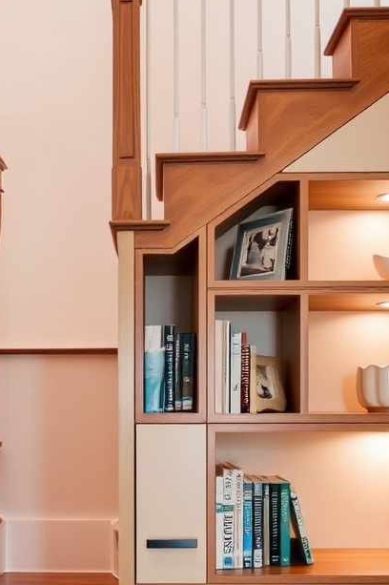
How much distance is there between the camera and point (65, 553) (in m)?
3.37

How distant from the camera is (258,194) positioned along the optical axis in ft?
7.49

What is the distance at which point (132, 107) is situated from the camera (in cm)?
229

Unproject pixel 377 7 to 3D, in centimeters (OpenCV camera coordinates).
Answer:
(46, -72, 237)

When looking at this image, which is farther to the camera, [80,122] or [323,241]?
[80,122]

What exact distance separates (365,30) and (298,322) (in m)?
0.78

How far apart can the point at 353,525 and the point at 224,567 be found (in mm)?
498

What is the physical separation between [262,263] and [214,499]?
0.64 m

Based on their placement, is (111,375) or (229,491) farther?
(111,375)

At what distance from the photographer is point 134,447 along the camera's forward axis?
2.15 metres

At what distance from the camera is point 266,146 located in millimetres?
2294

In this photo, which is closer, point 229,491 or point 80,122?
point 229,491

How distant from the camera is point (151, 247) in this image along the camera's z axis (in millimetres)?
2232

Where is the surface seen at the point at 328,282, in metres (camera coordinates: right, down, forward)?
(0.33, -0.02, 2.22)

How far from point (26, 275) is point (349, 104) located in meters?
1.84

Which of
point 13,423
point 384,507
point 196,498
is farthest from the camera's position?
point 13,423

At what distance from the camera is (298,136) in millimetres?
2302

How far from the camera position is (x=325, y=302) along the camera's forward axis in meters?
2.39

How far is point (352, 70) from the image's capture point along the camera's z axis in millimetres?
2337

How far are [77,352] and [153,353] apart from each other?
1.39 m

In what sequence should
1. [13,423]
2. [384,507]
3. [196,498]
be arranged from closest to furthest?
[196,498] → [384,507] → [13,423]

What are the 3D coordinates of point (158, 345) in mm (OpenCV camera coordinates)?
(-95, 142, 2239)

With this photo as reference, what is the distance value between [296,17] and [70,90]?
1021 mm
